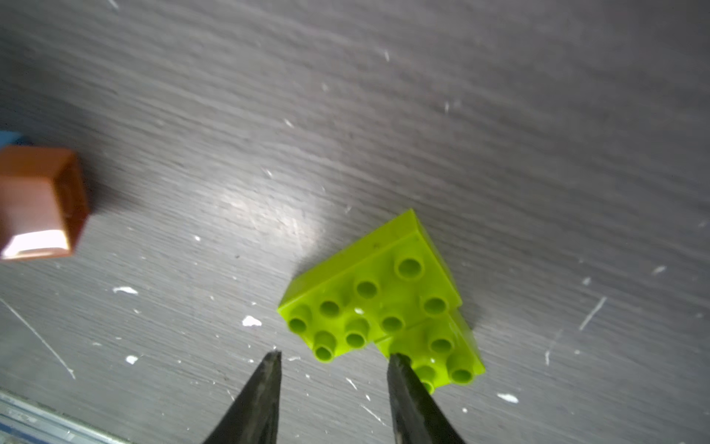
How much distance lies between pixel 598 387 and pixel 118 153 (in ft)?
0.767

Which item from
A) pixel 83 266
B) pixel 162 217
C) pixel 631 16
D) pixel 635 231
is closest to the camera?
pixel 631 16

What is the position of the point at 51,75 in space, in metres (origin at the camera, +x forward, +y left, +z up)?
(0.097, 0.115, 0.054)

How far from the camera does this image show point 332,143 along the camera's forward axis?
0.295 feet

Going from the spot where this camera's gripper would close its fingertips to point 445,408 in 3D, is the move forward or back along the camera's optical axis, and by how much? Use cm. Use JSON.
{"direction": "forward", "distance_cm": 4.1}

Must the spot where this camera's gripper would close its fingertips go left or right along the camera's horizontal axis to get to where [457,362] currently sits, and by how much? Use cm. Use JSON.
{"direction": "right", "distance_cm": 3.7}

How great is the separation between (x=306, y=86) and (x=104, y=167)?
99 millimetres

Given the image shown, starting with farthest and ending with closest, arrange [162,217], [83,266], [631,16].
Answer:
1. [83,266]
2. [162,217]
3. [631,16]

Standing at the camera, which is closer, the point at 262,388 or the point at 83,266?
the point at 262,388

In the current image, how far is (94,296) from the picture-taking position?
0.146 metres

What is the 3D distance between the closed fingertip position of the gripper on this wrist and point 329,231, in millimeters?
50

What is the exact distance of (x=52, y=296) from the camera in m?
0.154

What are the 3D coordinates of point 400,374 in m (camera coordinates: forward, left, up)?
(0.080, -0.018, -0.045)

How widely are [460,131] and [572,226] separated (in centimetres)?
5.2

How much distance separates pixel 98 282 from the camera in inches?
5.53

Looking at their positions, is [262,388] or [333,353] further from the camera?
[333,353]

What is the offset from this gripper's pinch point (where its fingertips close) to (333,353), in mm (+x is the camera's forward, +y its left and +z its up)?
(6, 10, 2)

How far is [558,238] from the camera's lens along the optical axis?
0.090 m

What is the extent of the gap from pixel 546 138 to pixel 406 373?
0.083 m

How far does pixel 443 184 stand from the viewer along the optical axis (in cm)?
9.0

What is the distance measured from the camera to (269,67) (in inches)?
3.29

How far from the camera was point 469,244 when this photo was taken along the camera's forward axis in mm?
97

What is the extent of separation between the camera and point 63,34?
3.54 inches

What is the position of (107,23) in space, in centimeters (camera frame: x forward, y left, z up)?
(8.6, 8.3, 6.5)

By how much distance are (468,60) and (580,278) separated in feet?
0.283

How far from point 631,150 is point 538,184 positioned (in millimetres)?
25

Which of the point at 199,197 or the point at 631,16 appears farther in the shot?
the point at 199,197
